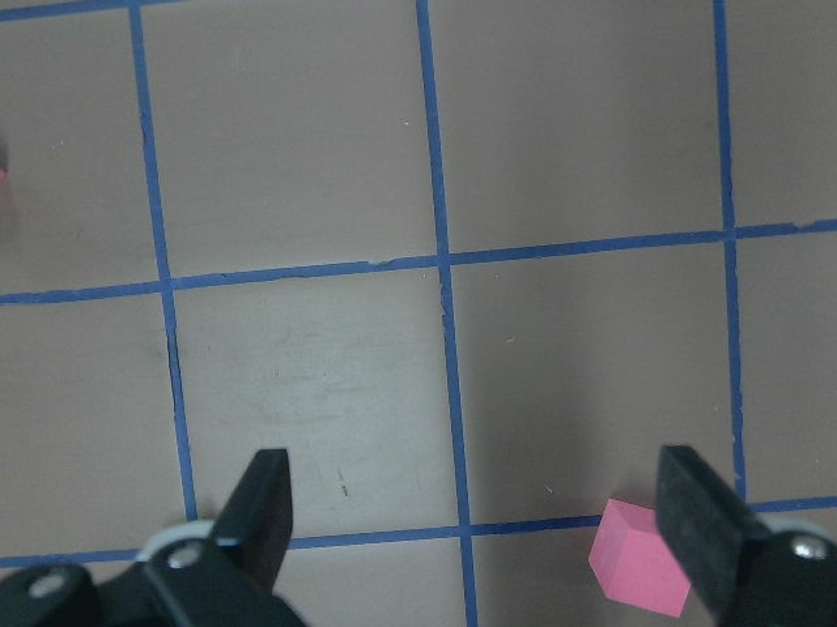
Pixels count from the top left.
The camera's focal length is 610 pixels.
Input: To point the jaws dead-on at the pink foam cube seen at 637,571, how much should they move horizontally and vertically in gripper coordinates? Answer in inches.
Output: To line the gripper up with the pink foam cube seen at 637,571 in its own frame, it should move 5.7in to the right and 8.8in down.
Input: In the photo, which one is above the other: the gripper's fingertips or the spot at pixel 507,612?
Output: The gripper's fingertips appear above the spot at pixel 507,612 in the photo.
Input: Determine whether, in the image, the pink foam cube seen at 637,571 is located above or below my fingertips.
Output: In the image, the pink foam cube seen at 637,571 is below the fingertips.
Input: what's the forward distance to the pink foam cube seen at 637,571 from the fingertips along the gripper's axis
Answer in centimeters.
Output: Projected onto the approach axis, the distance from the fingertips to the pink foam cube seen at 637,571 comes to 27.7cm.
